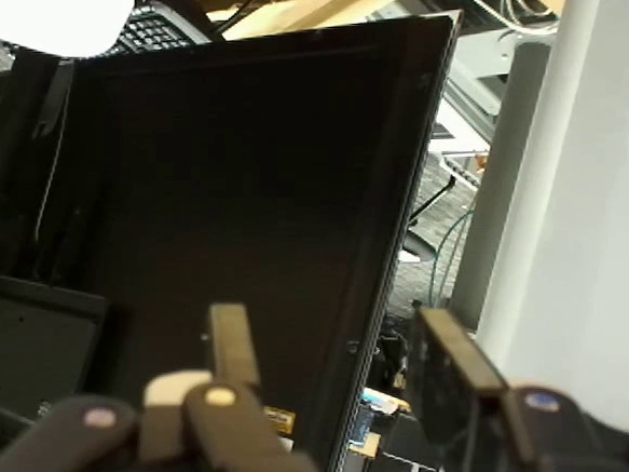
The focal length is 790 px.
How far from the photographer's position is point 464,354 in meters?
0.149

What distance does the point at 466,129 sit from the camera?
8.182 feet

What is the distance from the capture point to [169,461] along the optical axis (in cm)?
11.3

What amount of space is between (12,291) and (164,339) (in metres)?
0.269

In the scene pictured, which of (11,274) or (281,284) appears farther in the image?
(11,274)

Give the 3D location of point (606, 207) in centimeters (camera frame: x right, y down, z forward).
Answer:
(35.0, -3.2, 103.3)

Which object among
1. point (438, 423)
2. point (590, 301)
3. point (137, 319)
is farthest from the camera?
point (590, 301)

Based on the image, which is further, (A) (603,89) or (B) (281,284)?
(A) (603,89)

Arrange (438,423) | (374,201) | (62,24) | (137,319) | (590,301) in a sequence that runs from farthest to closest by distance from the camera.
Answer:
(590,301), (137,319), (374,201), (62,24), (438,423)

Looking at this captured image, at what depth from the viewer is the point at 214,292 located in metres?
0.811

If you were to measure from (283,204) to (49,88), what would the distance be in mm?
438

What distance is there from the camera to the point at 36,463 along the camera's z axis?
0.099 metres

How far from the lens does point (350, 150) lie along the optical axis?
2.565 feet

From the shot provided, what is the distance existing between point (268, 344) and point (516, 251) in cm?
41.0

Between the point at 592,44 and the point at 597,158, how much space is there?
0.152 m

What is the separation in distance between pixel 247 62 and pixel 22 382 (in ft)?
1.504

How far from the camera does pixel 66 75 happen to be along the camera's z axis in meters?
1.093

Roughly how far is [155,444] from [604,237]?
3.214 ft

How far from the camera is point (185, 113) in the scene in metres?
0.933

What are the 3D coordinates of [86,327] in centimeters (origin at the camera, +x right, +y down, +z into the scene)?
(-25.7, 10.3, 86.4)

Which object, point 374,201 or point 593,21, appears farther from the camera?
point 593,21

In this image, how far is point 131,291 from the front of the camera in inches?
34.64

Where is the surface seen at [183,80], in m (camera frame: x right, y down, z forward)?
(-0.159, -0.189, 0.956)
